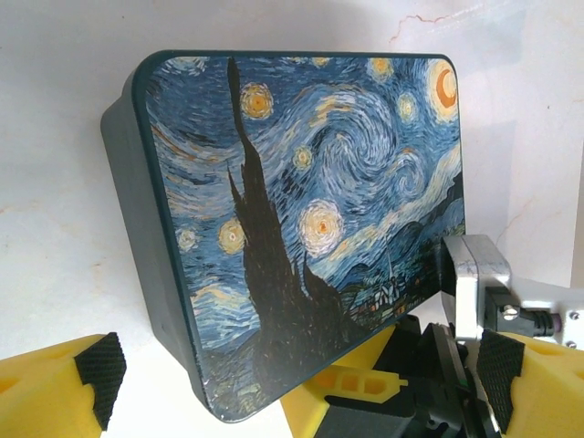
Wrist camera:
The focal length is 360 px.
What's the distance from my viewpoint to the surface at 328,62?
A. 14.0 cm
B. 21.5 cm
A

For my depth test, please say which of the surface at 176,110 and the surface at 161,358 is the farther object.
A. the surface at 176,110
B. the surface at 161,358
B

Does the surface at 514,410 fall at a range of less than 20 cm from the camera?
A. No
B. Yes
B

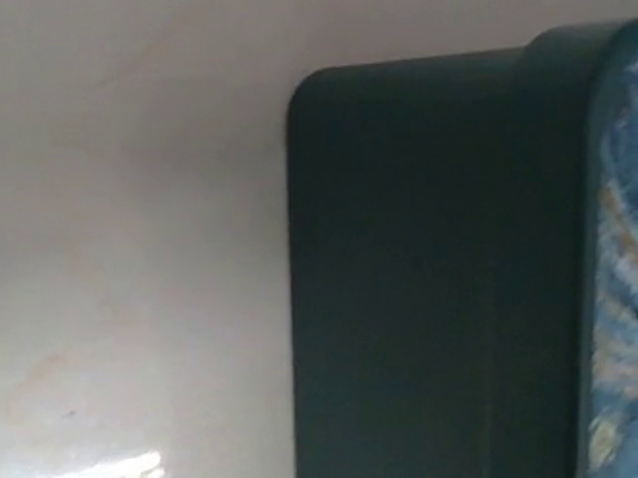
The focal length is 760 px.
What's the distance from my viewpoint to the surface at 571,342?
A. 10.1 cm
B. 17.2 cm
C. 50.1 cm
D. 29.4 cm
A

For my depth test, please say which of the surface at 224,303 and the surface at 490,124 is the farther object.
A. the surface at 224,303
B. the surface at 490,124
A

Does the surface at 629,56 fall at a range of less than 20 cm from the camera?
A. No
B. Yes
B

